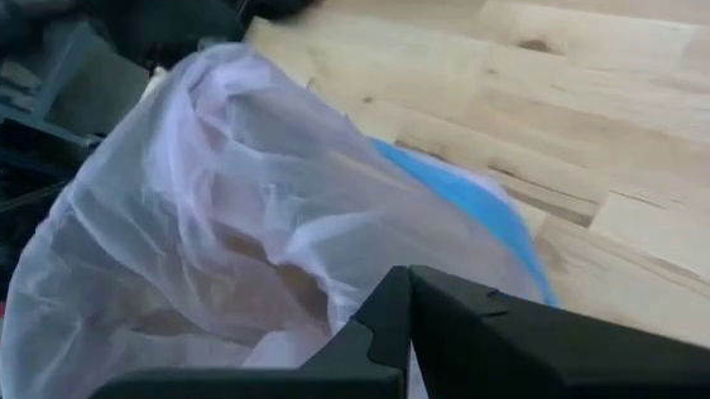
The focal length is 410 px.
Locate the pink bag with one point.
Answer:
(215, 197)

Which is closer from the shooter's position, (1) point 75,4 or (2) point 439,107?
(1) point 75,4

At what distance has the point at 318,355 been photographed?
0.205 feet

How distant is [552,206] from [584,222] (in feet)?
0.09

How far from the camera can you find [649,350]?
0.05m

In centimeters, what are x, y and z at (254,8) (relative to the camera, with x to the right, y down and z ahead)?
(-14.0, -26.8, 58.2)

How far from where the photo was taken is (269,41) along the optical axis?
0.58 metres

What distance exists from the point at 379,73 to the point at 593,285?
0.30 meters

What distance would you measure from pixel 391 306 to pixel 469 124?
13.06 inches

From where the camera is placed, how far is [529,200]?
1.092 ft

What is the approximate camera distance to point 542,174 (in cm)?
33.3

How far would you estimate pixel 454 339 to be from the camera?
2.56 inches

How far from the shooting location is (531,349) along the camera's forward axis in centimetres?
4.9

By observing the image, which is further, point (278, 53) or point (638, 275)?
point (278, 53)

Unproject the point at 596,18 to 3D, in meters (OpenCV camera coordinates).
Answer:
(0.208, -0.156, 0.346)

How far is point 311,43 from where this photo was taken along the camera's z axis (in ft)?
1.74

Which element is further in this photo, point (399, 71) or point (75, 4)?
point (399, 71)

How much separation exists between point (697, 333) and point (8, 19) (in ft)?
1.45
